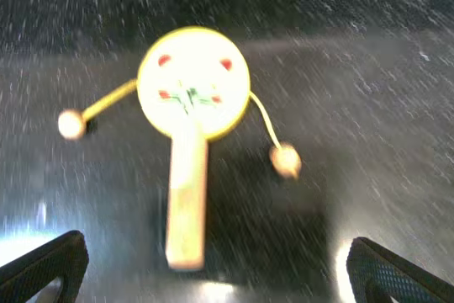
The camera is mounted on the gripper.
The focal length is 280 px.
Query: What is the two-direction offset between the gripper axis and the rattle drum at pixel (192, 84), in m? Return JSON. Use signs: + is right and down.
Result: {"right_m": -0.01, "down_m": -0.05}
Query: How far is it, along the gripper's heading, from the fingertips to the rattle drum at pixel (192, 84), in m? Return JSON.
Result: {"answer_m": 0.04}
